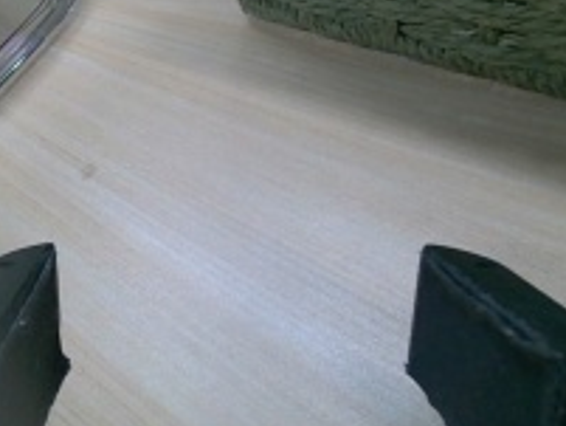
Where along the depth axis is point (311, 170), counting from the camera?
1) 13.2 inches
2) 6.9 inches

2) 6.9 inches

Compare point (18, 370) with the desk near (263, 165): which one is closer to the camera?
1) the desk near (263, 165)
2) point (18, 370)

2) point (18, 370)

What's the range from the camera to point (181, 43)?
1) 8.7 inches
2) 5.4 inches

1) 8.7 inches

Need depth of point (497, 12) from the camera.
1) 6.2 inches
2) 2.9 inches
3) 28.1 inches
4) 13.2 inches

1) 6.2 inches

How far away does point (111, 100) sit from the point where this was shot?
1) 1.1 inches
2) 8.5 inches
3) 4.3 inches
4) 2.2 inches

2) 8.5 inches

